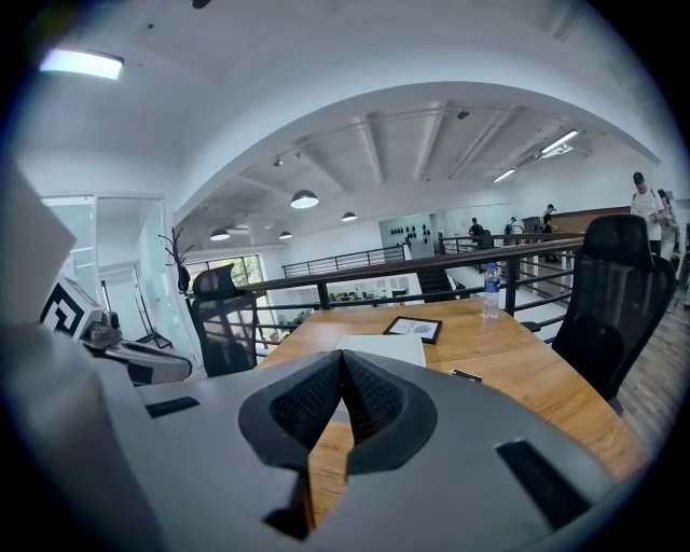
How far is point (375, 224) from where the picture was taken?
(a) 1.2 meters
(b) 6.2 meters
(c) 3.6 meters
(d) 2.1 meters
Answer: (b)
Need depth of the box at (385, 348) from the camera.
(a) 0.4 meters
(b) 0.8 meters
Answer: (a)
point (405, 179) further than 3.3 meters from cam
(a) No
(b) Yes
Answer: (b)
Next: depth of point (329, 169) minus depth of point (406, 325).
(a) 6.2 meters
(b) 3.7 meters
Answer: (b)
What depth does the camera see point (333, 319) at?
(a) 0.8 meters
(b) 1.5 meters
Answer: (a)
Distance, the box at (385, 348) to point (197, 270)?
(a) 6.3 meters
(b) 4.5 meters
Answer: (a)
